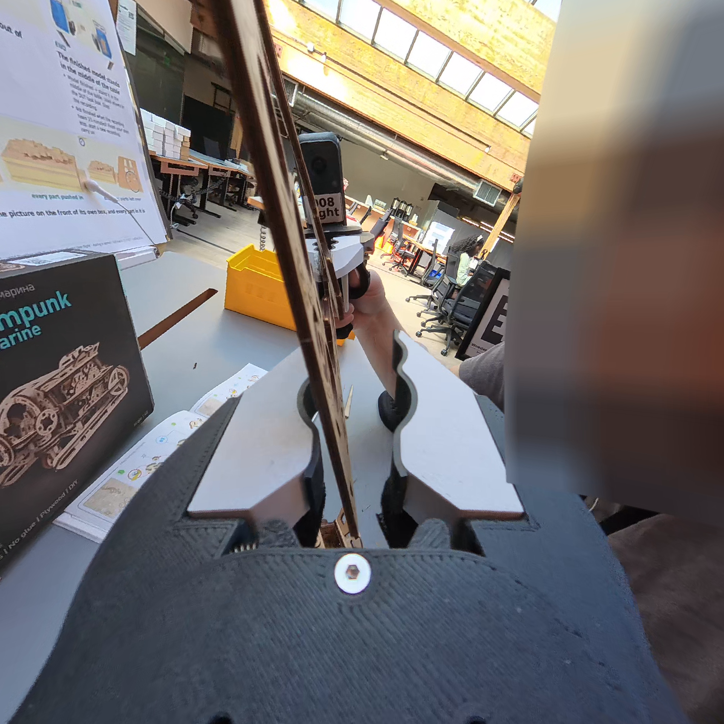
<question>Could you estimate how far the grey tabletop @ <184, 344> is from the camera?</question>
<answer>The camera is 19.0 in from the grey tabletop @ <184, 344>.</answer>
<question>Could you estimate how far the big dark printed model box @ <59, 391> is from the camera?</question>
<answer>The camera is 8.8 in from the big dark printed model box @ <59, 391>.</answer>
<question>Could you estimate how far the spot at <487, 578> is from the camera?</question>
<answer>The camera is 1.9 in from the spot at <487, 578>.</answer>
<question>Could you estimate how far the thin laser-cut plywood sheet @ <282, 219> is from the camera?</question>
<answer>The camera is 2.4 in from the thin laser-cut plywood sheet @ <282, 219>.</answer>
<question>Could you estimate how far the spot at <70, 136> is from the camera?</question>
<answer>The camera is 11.2 in from the spot at <70, 136>.</answer>
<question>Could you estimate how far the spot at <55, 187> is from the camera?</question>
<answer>The camera is 10.7 in from the spot at <55, 187>.</answer>
